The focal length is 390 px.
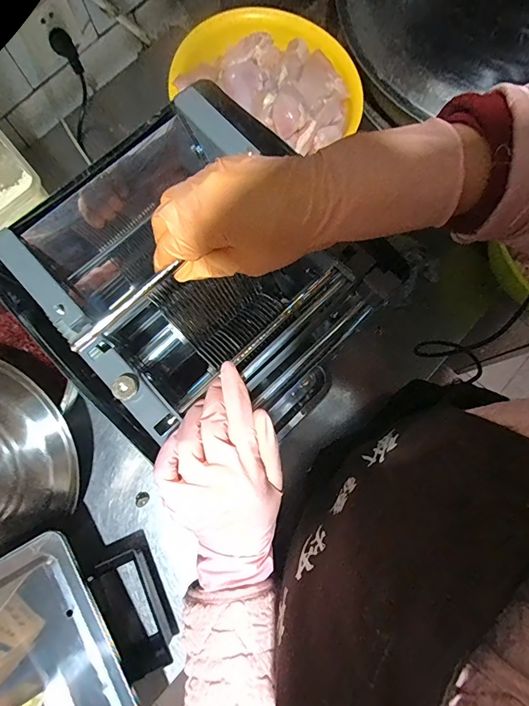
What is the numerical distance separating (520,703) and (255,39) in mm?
838

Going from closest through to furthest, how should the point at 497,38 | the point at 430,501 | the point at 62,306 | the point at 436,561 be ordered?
the point at 436,561, the point at 430,501, the point at 62,306, the point at 497,38

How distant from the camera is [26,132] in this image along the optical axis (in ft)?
2.38

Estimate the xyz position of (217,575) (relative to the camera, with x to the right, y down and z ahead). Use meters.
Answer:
(-0.038, 0.178, 0.313)

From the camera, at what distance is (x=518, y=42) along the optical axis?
0.59m

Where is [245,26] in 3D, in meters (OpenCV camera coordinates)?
(-0.032, -0.554, 0.663)

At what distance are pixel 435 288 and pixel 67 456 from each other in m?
0.64

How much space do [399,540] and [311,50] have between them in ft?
2.56

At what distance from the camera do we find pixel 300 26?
66.3 centimetres

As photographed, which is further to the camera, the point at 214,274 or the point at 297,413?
the point at 297,413

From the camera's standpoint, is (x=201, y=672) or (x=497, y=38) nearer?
(x=201, y=672)

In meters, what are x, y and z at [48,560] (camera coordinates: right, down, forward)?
(-0.275, 0.264, 0.497)

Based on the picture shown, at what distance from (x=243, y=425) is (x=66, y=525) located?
0.43 m

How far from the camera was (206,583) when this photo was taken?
31.2cm

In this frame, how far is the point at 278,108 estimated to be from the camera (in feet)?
1.93

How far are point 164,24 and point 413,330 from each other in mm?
786

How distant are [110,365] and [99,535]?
1.239 ft

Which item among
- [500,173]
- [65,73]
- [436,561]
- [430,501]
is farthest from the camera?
[65,73]

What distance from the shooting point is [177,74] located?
636 mm

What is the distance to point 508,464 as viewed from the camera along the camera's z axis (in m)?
0.18

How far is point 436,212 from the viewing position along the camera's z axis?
247 millimetres

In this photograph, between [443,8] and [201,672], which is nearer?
[201,672]

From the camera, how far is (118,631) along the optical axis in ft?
1.77
